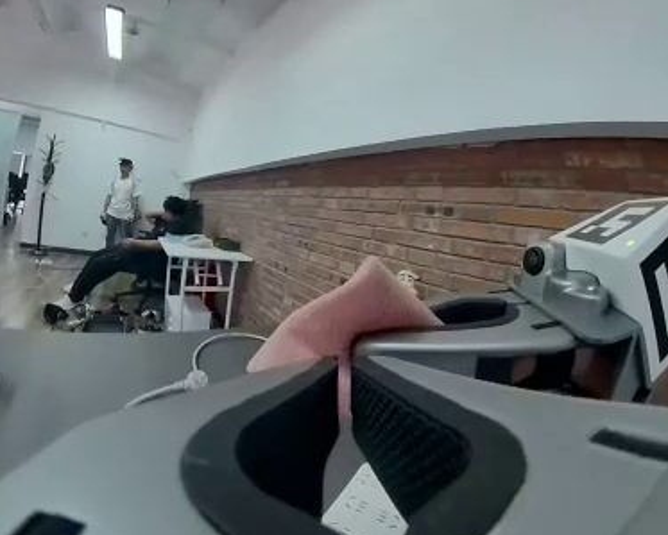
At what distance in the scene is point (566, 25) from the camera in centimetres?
42.1

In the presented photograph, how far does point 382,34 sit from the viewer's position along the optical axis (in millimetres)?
939

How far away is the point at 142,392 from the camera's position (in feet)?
1.385

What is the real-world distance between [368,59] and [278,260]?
129.3 cm

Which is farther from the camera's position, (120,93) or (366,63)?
(120,93)

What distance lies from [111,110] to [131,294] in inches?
126.05

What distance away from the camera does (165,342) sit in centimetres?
61.5

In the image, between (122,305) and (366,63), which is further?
(122,305)

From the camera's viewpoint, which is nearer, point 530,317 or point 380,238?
point 530,317

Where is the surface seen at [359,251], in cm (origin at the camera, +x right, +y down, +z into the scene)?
(11.4, -7.2, 123.0)

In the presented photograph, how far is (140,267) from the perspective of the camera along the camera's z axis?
2395 mm

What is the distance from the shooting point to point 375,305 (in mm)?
133

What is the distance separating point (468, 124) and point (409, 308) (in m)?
0.807

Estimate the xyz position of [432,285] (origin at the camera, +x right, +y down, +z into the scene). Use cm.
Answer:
(35.4, 7.0, 95.0)

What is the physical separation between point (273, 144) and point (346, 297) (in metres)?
1.776

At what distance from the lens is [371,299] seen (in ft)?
0.434

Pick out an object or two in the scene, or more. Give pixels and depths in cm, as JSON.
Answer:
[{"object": "brick wall", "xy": [488, 203], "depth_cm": 78.4}]

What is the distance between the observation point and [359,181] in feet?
4.029
